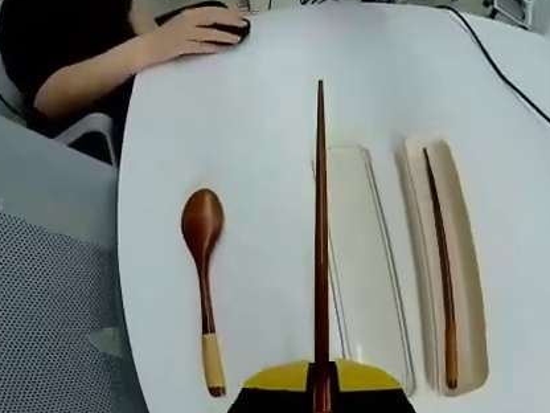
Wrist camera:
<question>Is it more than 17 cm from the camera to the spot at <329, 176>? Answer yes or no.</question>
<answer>yes</answer>
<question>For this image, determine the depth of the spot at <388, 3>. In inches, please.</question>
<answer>approx. 15.7 in</answer>
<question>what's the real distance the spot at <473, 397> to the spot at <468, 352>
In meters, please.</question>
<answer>approx. 0.053 m</answer>
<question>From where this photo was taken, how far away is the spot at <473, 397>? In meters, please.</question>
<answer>approx. 0.161 m</answer>
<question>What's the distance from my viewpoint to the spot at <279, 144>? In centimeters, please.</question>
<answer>approx. 27.8 cm</answer>
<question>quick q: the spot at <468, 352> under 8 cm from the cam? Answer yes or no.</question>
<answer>no</answer>
